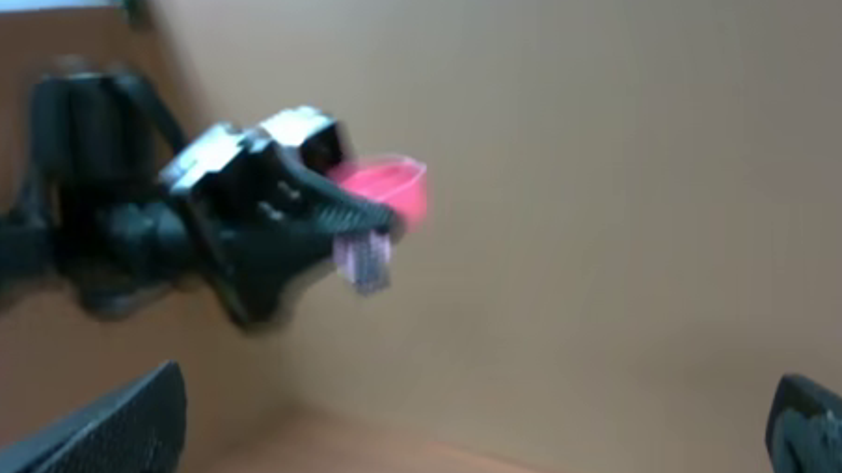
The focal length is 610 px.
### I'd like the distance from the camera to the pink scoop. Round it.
41 centimeters

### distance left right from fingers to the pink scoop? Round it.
left 7 centimeters

